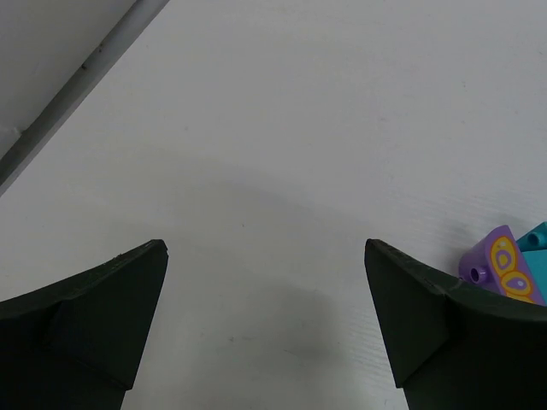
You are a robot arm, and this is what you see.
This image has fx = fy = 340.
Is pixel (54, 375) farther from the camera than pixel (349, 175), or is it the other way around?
Pixel (349, 175)

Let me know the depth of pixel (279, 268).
Approx. 201 mm

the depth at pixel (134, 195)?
Approx. 232 mm

